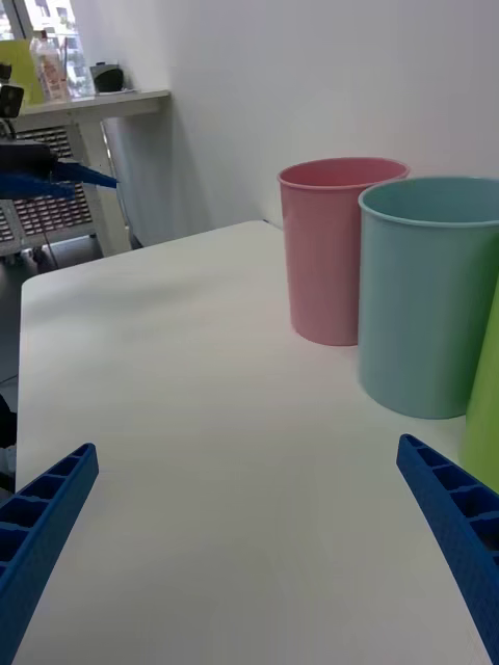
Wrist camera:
In this picture, how far from the camera is the spot at pixel (233, 296)?
27.8 inches or so.
What depth would a depth sensor at the camera report for the spot at pixel (195, 277)?
The spot at pixel (195, 277) sits about 30.9 inches away.
Give the depth of the spot at pixel (454, 142) relative to the camera.
Looks like 19.4 inches.
Tell me if the spot at pixel (33, 88) is farther away than the spot at pixel (288, 380). Answer yes or no.
yes
Estimate how far the spot at pixel (215, 587) lies from the spot at pixel (195, 277) in the physical scene.
~22.4 inches
